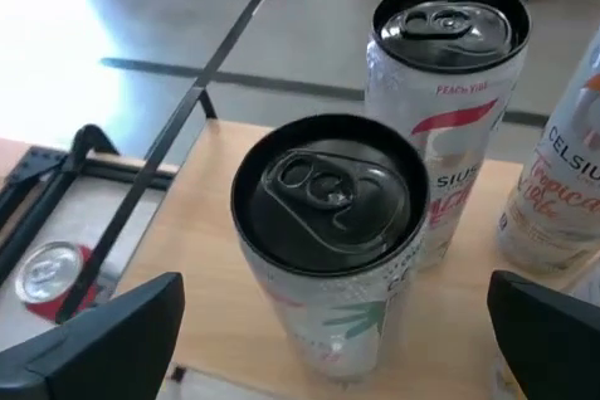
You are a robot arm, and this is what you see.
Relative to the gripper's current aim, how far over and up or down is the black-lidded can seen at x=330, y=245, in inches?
left by 0.2 inches and up by 0.6 inches
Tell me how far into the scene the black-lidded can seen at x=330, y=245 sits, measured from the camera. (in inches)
4.1 inches
